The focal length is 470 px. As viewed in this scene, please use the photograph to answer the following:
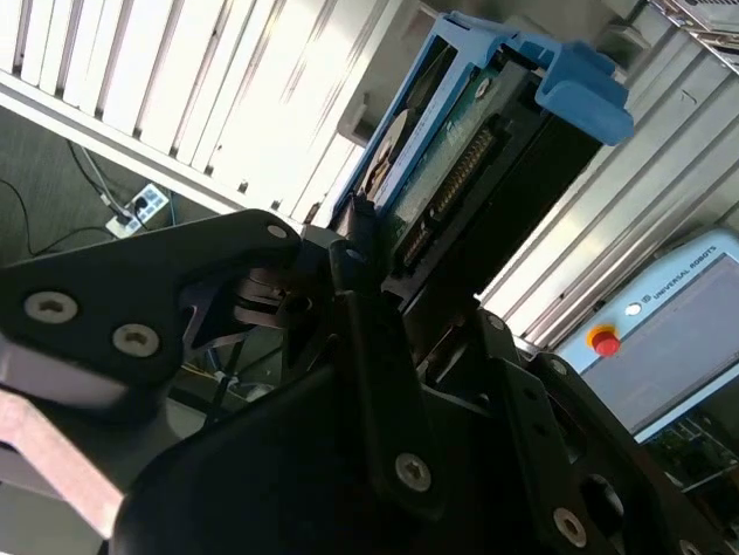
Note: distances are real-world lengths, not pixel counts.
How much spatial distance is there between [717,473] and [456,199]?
2.433 metres

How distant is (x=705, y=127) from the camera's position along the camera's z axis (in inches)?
18.23

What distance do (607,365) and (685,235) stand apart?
0.183m

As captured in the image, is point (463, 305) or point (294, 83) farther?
point (294, 83)

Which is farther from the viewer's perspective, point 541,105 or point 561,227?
point 561,227

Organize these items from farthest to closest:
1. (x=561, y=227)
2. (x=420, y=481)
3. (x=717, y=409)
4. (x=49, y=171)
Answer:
(x=717, y=409)
(x=49, y=171)
(x=561, y=227)
(x=420, y=481)

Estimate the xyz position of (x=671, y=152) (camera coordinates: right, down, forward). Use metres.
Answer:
(0.315, -0.130, 0.478)

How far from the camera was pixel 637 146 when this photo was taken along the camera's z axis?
47.5cm

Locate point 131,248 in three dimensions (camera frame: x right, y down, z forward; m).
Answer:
(-0.043, -0.005, 0.084)

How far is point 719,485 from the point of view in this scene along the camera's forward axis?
194.3 cm

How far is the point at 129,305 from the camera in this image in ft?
0.241

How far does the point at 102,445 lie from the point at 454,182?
0.089 m

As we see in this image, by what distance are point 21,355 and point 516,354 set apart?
10.1 centimetres

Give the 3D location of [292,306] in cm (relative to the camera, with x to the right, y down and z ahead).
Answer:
(-1.8, 0.7, 11.3)

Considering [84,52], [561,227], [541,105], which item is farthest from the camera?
[561,227]

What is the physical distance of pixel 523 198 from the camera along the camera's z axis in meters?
0.110

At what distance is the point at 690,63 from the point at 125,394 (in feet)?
1.788

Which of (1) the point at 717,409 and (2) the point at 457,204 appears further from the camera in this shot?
(1) the point at 717,409

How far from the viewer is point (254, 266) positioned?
10.1 centimetres

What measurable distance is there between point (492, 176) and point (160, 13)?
0.440 metres

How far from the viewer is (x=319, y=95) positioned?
0.457 metres

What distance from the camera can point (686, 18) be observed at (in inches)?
14.83

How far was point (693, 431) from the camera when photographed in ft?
5.841
